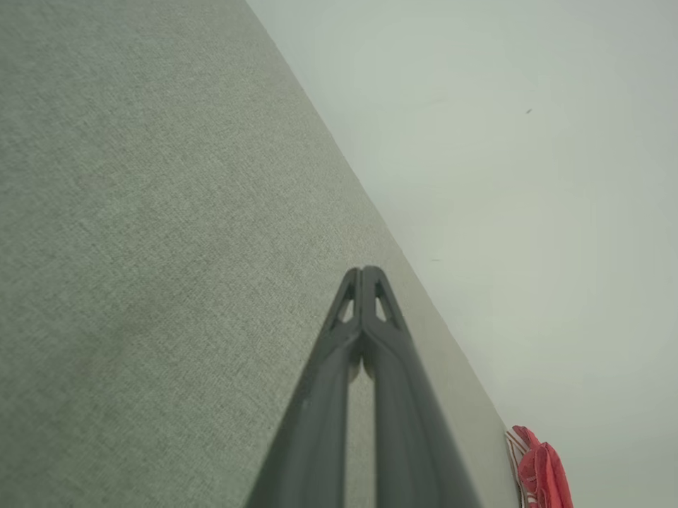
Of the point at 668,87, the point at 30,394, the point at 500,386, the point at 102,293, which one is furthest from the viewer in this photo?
the point at 500,386

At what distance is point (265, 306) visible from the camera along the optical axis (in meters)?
0.23

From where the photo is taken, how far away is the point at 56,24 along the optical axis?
19.3 cm

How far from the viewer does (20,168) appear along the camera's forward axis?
0.484ft

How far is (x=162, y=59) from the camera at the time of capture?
10.00 inches

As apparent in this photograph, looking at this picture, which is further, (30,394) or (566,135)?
(566,135)

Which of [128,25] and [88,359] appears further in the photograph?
[128,25]

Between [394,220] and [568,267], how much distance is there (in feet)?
1.15

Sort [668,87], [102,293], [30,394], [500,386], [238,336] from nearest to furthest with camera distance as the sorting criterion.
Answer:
[30,394] < [102,293] < [238,336] < [668,87] < [500,386]

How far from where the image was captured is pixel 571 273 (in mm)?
635

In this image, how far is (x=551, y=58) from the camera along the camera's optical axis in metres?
0.49

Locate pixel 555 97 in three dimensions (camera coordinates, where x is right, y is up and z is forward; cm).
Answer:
(33.6, 24.5, 51.6)

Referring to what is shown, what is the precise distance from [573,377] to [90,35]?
3.175 ft

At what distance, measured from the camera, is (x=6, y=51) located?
0.16 m

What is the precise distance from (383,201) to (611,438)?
869 millimetres

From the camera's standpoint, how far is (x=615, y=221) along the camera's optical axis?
1.901 ft

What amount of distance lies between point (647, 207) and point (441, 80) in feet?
1.39

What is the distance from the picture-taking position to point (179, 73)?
0.26 m

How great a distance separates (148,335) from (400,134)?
51.6 centimetres

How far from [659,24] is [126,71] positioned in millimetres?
664

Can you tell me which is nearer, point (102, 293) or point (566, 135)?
point (102, 293)

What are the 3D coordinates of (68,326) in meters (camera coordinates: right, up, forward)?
(-0.110, -0.029, 0.140)

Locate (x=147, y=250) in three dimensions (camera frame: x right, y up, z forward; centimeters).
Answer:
(-9.7, 0.2, 17.9)
